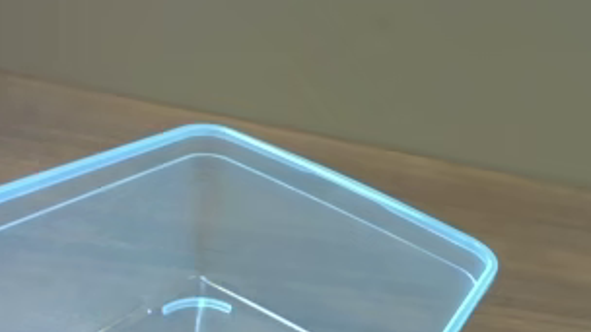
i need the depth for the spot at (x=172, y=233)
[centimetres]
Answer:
37.9 cm.
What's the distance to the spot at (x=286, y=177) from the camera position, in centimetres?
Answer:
33.2 cm or so.
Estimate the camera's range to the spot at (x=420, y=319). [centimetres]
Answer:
31.6 cm.
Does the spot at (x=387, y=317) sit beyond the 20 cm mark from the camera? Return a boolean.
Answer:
true
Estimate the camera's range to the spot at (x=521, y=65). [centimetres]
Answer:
Around 58.6 cm.
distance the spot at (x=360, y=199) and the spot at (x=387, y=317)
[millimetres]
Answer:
They're about 69 mm apart.
